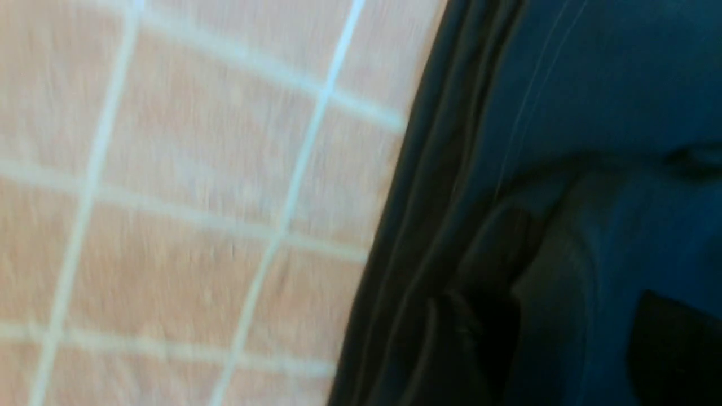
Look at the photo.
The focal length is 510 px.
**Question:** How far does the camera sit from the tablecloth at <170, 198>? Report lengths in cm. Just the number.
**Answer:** 12.9

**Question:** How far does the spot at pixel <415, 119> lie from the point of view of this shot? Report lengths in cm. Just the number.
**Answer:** 14.5

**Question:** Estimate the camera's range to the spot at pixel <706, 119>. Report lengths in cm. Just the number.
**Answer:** 18.8

